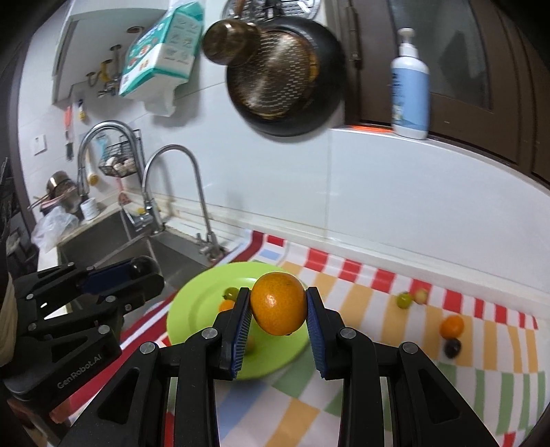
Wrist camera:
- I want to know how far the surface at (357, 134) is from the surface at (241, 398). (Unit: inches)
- 15.6 in
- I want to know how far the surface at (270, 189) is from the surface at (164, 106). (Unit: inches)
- 13.3 in
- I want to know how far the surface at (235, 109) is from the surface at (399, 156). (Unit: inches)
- 11.8 in
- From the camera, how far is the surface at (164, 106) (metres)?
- 0.382 m
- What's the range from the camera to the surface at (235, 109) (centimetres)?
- 34.5 cm
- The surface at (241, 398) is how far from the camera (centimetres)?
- 19.4 cm
